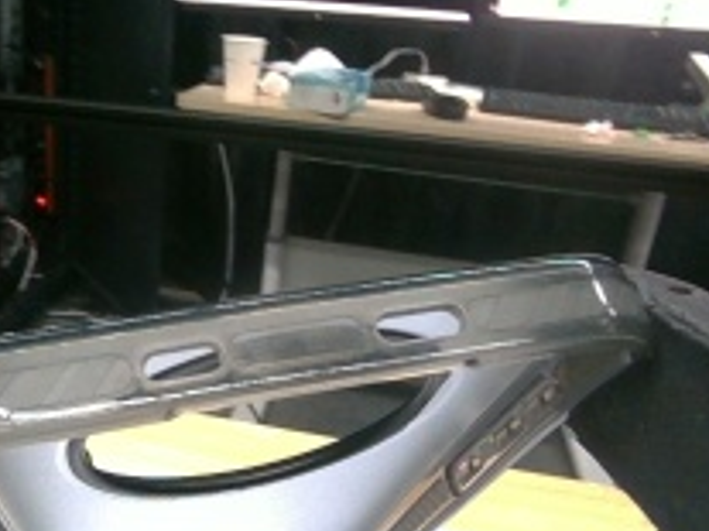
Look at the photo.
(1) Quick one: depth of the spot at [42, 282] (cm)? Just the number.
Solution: 194
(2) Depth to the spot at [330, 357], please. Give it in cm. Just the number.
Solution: 8
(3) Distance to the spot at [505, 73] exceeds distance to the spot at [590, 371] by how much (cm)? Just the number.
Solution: 170
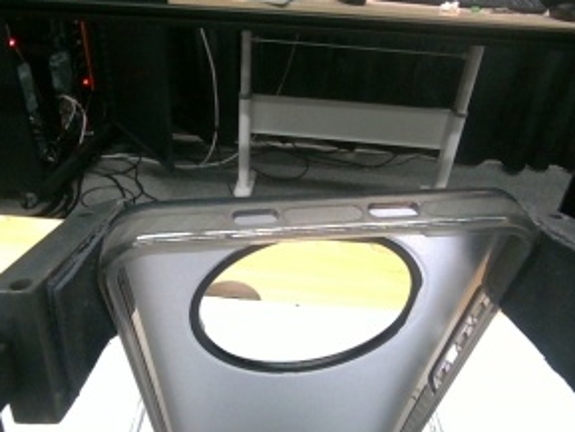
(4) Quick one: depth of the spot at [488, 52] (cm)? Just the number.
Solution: 182
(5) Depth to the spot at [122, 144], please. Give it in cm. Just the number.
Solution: 193
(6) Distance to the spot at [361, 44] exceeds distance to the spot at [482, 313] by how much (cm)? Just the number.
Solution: 146
